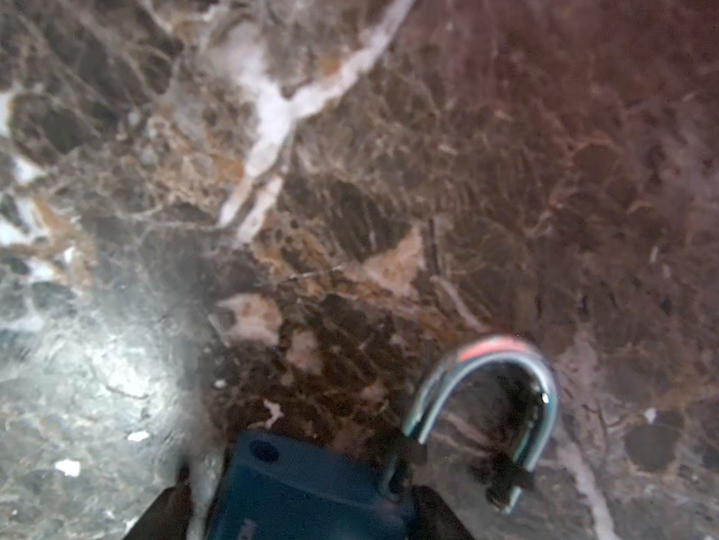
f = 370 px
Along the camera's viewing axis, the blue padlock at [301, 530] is 2.9 inches out.
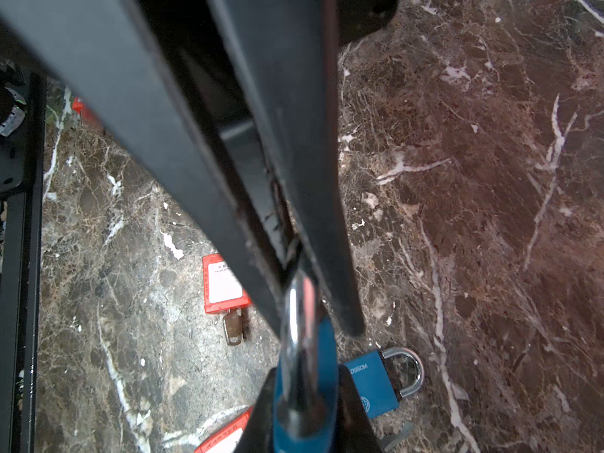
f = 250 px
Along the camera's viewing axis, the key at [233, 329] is 8.0 inches out.
